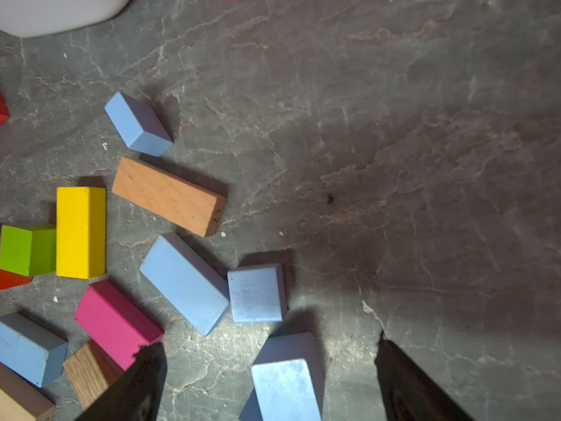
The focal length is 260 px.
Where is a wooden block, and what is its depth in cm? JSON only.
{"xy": [192, 207], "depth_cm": 15.7}
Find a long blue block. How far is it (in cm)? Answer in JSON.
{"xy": [185, 279], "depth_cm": 15.8}
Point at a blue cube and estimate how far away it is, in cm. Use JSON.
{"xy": [141, 130], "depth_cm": 15.0}
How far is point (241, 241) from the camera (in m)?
0.165
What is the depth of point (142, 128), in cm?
15.0
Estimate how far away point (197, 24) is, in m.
0.172
